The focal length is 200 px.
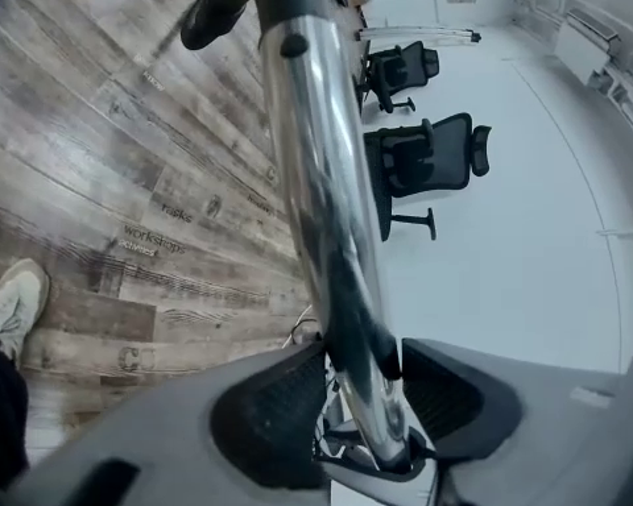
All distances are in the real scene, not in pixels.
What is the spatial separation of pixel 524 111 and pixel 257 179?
8.273 feet

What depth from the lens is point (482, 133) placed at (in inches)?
33.64

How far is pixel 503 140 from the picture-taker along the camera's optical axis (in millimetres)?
1119

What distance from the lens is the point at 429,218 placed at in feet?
3.476

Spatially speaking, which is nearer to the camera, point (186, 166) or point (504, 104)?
point (186, 166)

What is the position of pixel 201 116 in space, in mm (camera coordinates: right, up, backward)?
(-426, 469, -600)

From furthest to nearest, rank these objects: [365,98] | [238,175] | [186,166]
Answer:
[365,98] → [238,175] → [186,166]

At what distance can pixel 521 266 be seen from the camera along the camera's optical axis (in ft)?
2.885

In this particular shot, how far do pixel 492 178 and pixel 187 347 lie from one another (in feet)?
6.677

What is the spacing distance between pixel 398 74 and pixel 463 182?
151.2 cm

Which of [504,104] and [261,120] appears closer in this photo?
[261,120]

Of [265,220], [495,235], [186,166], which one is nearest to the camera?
[186,166]

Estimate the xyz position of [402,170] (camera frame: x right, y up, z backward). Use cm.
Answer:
(54.5, 54.4, -115.2)

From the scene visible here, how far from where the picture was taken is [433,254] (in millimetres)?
1202

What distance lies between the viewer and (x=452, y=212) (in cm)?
120.7

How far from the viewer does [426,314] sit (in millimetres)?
1119

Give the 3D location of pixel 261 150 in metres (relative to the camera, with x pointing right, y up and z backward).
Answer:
(-0.266, 0.467, -0.873)

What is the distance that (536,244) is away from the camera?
2.793 ft

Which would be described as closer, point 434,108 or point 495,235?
point 495,235

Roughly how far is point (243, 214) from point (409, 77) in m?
2.324

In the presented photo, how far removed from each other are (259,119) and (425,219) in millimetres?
1061

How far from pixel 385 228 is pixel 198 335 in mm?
984

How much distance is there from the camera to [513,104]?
111.1 centimetres
